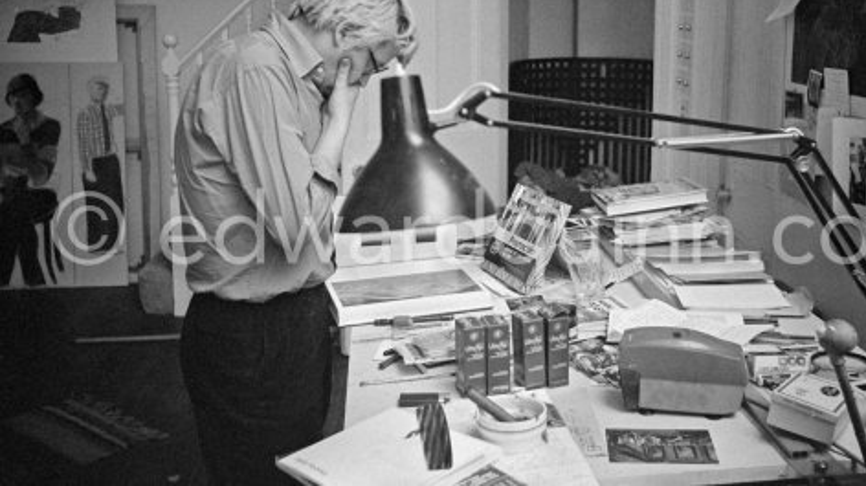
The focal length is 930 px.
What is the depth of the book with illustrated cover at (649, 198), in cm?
252.9
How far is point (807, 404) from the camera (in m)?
1.59
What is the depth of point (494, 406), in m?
1.62
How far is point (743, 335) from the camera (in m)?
2.05
